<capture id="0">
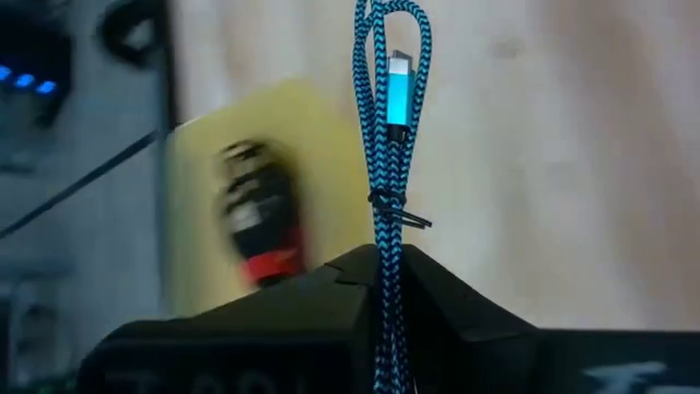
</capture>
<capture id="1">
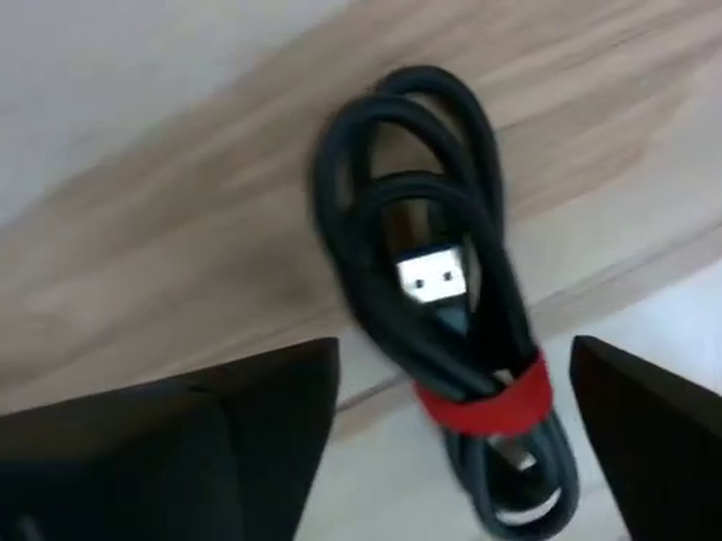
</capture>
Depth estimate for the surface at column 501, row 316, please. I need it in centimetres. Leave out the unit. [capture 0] 6.3
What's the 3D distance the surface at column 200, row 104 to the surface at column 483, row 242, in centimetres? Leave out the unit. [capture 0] 29.7
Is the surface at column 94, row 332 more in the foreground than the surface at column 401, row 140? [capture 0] No.
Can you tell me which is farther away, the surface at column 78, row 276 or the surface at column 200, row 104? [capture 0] surface at column 78, row 276
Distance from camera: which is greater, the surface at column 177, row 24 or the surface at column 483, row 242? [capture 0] surface at column 177, row 24
